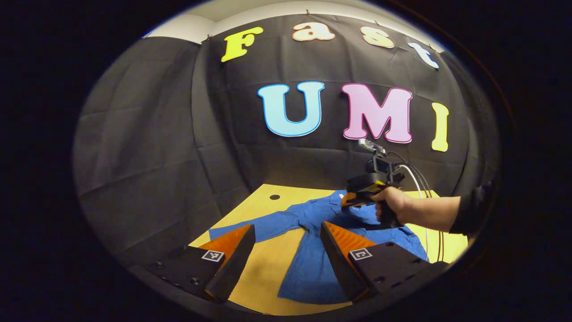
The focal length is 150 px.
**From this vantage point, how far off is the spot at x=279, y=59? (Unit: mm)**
About 544 millimetres from the camera.

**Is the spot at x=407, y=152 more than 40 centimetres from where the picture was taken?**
yep

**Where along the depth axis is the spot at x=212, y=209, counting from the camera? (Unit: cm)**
It's about 82.0 centimetres away.

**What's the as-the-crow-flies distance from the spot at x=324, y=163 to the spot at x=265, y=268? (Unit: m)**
It's about 0.581 metres.

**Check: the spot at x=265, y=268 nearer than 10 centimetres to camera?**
nope

